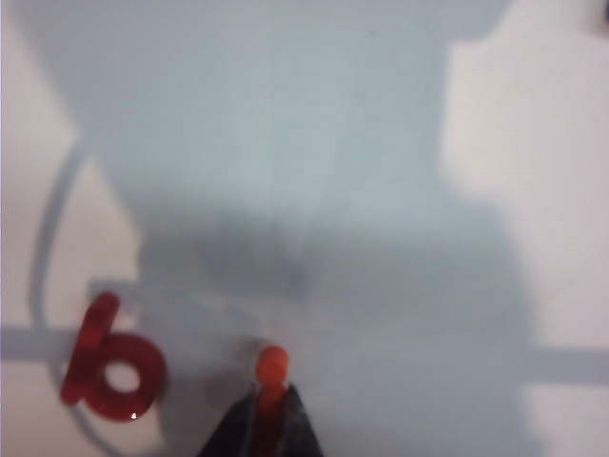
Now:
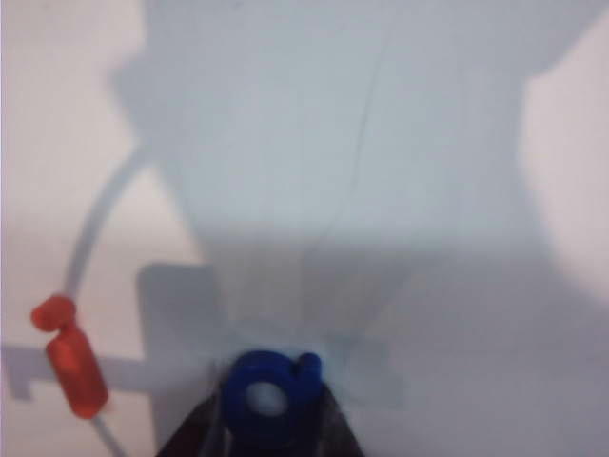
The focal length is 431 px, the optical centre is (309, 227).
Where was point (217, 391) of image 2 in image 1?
on the gripper
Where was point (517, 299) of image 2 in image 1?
out of view
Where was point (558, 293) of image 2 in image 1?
out of view
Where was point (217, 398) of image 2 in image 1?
on the gripper
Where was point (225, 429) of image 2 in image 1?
on the gripper
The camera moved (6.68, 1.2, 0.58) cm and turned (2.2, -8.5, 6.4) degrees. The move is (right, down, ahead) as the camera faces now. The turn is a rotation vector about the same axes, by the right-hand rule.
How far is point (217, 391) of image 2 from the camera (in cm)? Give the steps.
In image 1: it moves with the camera, so can't triangulate
Depth by eye ≈ 9.2 cm
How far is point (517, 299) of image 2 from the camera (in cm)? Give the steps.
In image 1: out of view, so can't triangulate
Depth by eye ≈ 8.8 cm
